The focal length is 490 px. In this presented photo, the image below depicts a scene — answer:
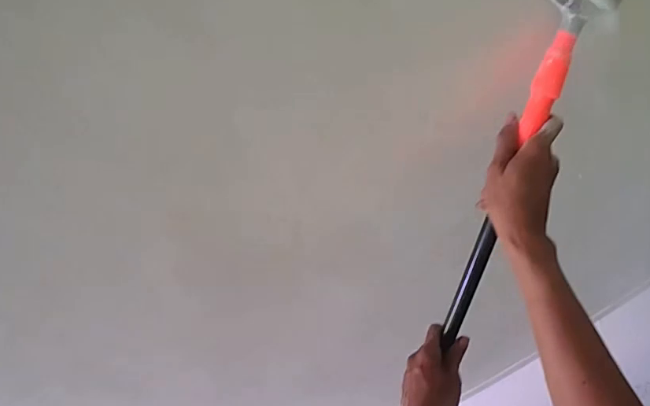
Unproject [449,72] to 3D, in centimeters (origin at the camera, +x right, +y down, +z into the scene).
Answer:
(11.5, -12.6, 44.3)

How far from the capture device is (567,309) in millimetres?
391

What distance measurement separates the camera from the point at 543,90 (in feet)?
1.438

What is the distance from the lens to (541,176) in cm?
43.4

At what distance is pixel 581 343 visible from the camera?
372 millimetres

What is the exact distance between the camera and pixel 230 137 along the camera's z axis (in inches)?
18.57

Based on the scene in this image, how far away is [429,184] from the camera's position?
1.903ft

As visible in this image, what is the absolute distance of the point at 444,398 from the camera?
1.667ft

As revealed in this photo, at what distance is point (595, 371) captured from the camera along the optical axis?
1.172ft

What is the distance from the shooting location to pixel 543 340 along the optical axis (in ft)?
1.317
